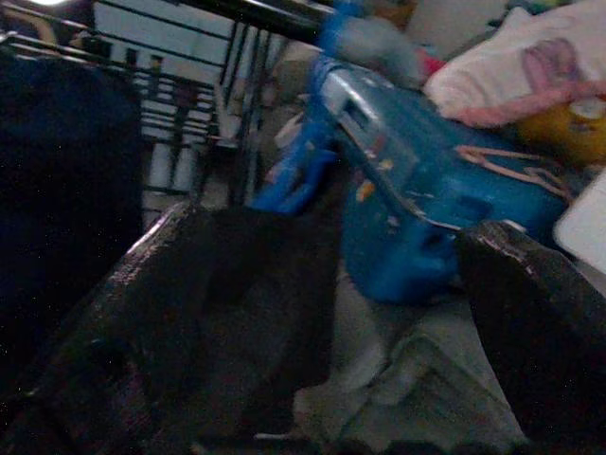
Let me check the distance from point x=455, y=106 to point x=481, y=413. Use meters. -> 0.517
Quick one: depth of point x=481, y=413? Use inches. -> 20.5
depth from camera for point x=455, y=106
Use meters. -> 0.721
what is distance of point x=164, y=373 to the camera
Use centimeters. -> 7.3
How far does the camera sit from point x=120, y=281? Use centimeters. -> 6.7
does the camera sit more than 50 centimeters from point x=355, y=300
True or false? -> True.
